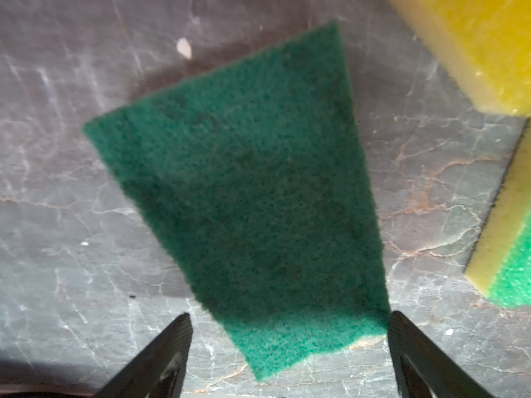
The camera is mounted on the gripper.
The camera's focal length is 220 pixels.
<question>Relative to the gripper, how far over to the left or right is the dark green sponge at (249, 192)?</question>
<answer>left 1.2 centimetres</answer>
